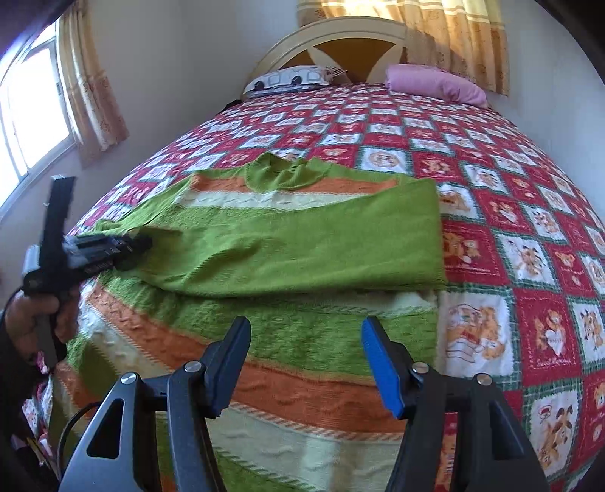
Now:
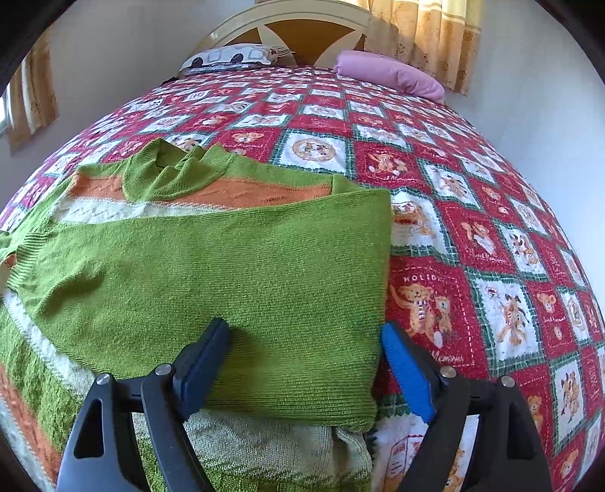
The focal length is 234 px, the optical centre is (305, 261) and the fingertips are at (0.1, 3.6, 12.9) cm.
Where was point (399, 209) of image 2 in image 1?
[443, 194]
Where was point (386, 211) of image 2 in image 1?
[434, 195]
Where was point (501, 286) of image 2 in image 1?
[520, 240]
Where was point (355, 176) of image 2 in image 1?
[413, 175]
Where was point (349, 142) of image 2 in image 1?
[408, 152]
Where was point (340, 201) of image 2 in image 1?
[405, 188]
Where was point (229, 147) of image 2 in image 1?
[324, 159]
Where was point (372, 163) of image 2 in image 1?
[425, 166]
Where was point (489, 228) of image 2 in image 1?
[514, 207]
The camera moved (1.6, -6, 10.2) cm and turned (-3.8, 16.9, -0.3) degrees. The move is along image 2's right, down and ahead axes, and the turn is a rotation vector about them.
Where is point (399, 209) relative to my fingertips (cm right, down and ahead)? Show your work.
In image 1: (443, 194)
Lens distortion: too large to triangulate
Depth by eye ~ 19.9 cm
Right of the camera ~ 8.7 cm
Down from the camera ~ -4.8 cm
From the fingertips = (right, down, depth) - fingertips = (8.7, -4.8, 19.9) - (0.1, 3.6, 12.9) = (8.6, -8.4, 7.0) cm
Would closing now pinch that exact spot? no
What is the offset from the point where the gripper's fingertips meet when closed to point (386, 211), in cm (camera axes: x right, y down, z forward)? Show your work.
In image 1: (434, 195)
Lens distortion: too large to triangulate
Depth by eye ~ 15.7 cm
Right of the camera ~ 5.8 cm
Down from the camera ~ -3.6 cm
From the fingertips = (right, down, depth) - fingertips = (5.8, -3.6, 15.7) - (0.1, 3.6, 12.9) = (5.7, -7.2, 2.8) cm
Would closing now pinch that exact spot? no
